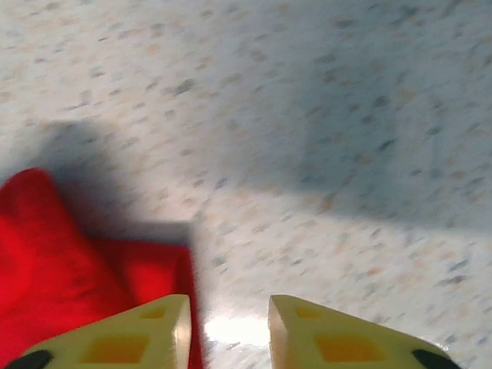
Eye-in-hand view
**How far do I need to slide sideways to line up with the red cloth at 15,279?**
Around 7.6 cm to the left.

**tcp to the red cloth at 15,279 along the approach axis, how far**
Approx. 3.1 cm.

